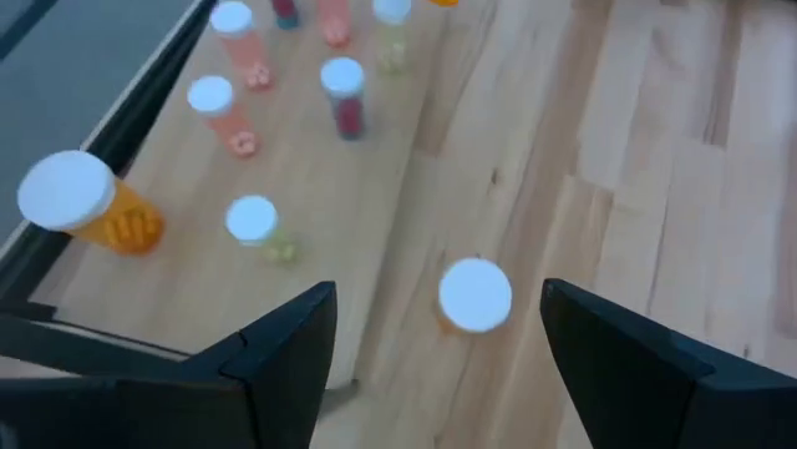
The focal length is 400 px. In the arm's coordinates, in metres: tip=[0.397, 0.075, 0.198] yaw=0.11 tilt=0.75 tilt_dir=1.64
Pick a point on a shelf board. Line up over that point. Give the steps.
Shelf board: at (311, 187)
Spot straight below the gripper: (407, 361)
Error right in the picture: about -0.072 m
Error up in the picture: about 0.117 m
Picture right, in the arm's axes = (cos(yaw), sin(yaw)) = (cos(0.11), sin(0.11)) = (0.994, 0.110)
Picture up, in the arm's axes = (-sin(yaw), cos(yaw)) = (-0.110, 0.994)
Move = error right * picture right + error up * picture up = -0.072 * (0.994, 0.110) + 0.117 * (-0.110, 0.994) = (-0.084, 0.108) m
Target = tip + move = (0.397, 0.075) + (-0.084, 0.108) = (0.313, 0.183) m
Distance to move = sqrt((-0.084)^2 + 0.108^2) = 0.137 m
Lined up to begin with (within 0.02 m)? 0.137 >= 0.02, so no
